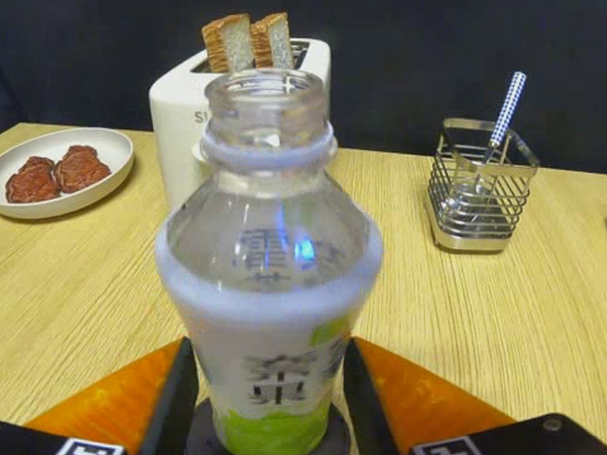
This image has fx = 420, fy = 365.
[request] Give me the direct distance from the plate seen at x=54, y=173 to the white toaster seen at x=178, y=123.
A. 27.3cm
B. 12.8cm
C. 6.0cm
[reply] A. 27.3cm
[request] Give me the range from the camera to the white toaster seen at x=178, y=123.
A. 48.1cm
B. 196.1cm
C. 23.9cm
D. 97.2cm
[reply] C. 23.9cm
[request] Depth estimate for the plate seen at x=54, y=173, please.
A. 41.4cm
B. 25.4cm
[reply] A. 41.4cm
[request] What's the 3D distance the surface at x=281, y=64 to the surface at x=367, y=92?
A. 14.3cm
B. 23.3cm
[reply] B. 23.3cm
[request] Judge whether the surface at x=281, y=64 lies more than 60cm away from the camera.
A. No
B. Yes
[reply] A. No
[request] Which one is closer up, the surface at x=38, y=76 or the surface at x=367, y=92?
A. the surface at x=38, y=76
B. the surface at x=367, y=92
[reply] B. the surface at x=367, y=92
